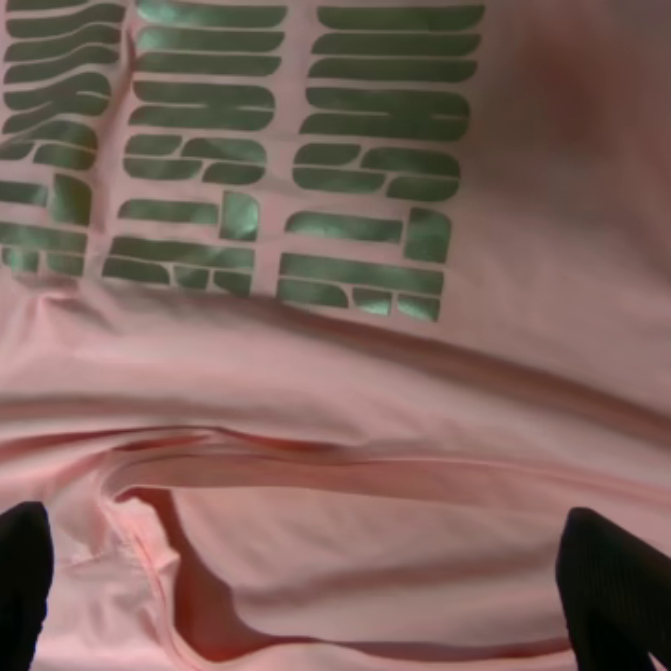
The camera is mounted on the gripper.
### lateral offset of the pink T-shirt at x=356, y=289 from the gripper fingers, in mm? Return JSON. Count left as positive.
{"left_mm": -19}

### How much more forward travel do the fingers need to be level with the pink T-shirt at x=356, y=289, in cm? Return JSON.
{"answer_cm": 14.6}

